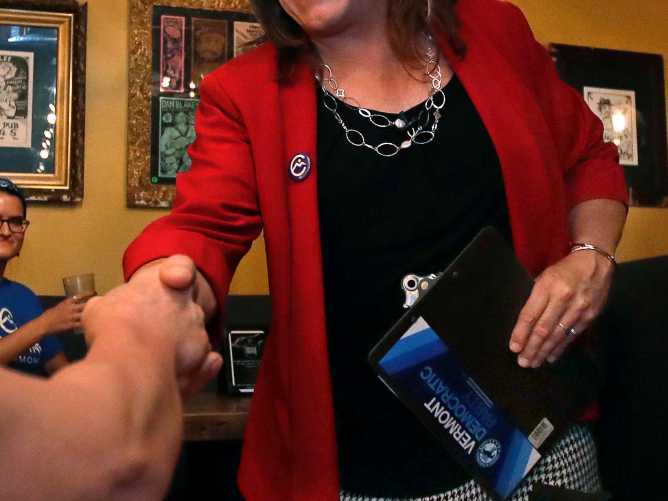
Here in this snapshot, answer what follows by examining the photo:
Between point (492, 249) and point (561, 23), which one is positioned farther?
point (561, 23)

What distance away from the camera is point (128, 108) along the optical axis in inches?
164

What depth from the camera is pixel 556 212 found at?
1.33 metres

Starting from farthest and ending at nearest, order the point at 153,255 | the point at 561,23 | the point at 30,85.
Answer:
the point at 561,23
the point at 30,85
the point at 153,255

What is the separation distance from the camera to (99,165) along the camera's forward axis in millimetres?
4121

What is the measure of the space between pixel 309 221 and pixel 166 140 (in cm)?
307

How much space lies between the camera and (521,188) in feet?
4.24

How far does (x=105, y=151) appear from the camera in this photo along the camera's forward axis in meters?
4.13

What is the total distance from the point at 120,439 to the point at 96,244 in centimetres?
375

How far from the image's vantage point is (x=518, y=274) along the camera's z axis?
1213mm

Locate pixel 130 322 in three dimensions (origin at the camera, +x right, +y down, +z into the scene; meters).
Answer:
(-0.14, 0.05, 0.61)

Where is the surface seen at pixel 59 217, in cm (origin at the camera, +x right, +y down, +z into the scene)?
(-123, -15, 403)

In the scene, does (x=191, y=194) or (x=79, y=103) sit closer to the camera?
(x=191, y=194)

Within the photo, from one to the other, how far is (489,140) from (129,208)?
3.06 m

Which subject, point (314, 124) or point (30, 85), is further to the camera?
point (30, 85)

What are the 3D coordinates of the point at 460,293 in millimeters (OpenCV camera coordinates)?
(151, 51, 1138)

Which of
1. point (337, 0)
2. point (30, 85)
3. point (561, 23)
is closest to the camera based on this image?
point (337, 0)

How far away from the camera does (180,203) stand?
1.23 m

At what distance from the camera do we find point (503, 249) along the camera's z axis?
1.17 m

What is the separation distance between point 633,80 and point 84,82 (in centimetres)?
296

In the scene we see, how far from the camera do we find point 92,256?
160 inches

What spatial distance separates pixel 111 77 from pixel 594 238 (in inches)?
127

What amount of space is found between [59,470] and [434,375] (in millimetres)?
777
